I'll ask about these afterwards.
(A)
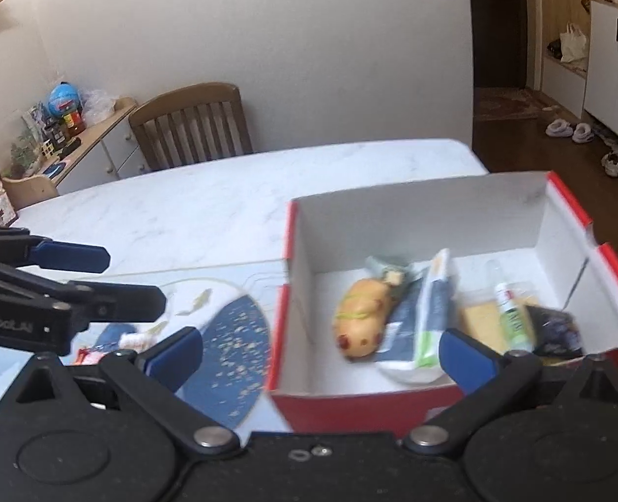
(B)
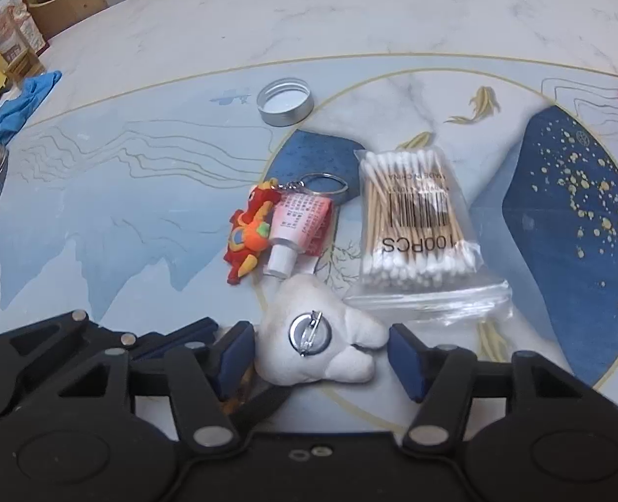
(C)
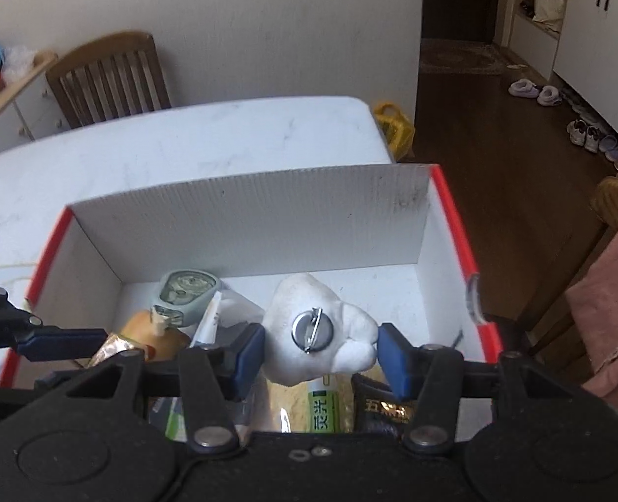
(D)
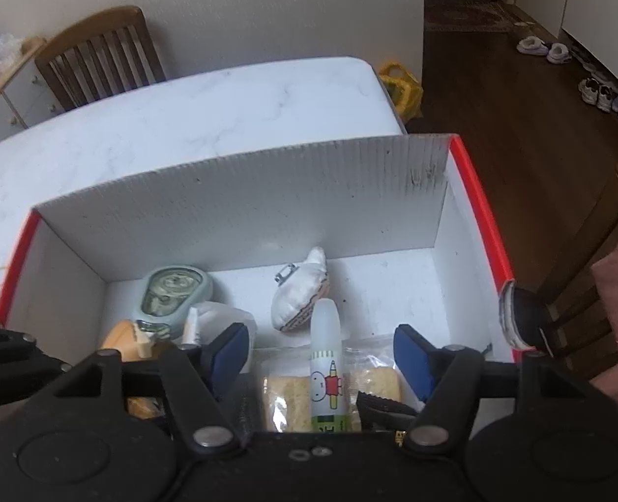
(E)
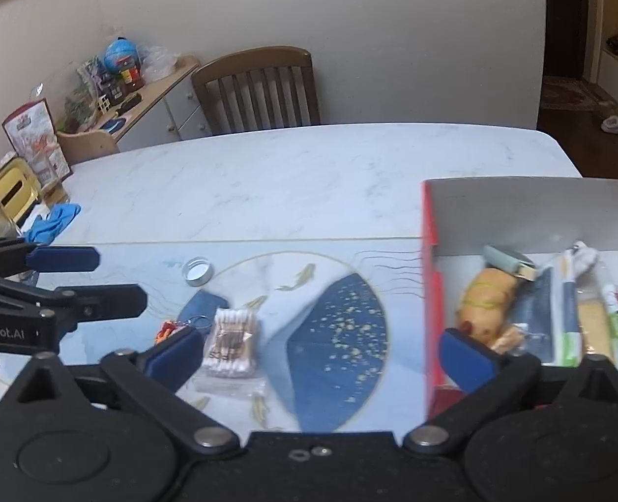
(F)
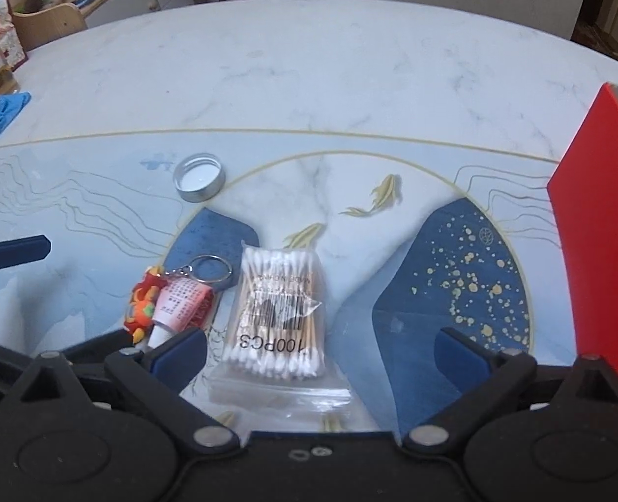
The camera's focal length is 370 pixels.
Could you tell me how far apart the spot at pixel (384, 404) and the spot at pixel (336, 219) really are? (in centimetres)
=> Approx. 12.7 cm
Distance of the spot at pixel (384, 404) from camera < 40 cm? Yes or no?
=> Yes
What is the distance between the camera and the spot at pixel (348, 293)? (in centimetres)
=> Approx. 22.4 cm
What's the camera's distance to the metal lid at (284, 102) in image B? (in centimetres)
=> Approx. 25.0 cm
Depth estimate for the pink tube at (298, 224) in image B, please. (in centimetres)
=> Approx. 17.9 cm
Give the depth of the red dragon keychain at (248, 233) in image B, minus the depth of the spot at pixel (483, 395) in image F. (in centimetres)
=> 11.6 cm
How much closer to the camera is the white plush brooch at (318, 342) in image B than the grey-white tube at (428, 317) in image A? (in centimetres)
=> 14.5 cm
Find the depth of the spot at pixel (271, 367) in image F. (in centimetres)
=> Approx. 18.3 cm
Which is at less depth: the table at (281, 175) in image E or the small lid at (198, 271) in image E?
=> The small lid
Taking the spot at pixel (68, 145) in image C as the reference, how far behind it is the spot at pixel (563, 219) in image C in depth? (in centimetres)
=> Approx. 74.7 cm
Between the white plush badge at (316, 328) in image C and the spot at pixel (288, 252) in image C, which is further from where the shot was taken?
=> The spot at pixel (288, 252) in image C
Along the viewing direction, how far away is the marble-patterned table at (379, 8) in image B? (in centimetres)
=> Approx. 29.8 cm
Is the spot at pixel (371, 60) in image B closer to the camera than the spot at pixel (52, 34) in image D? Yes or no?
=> Yes
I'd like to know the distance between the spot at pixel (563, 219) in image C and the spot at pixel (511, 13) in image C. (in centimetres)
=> Approx. 190.1 cm
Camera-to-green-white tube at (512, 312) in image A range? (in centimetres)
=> Approx. 28.3 cm
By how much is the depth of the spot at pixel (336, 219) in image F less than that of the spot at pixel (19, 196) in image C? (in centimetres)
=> 20.5 cm
